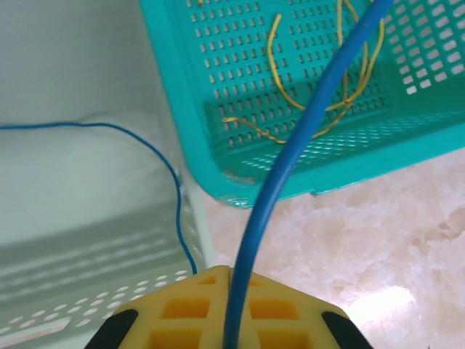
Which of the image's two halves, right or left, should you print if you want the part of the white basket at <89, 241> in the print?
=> Left.
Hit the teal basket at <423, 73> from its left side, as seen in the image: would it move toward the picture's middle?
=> No.
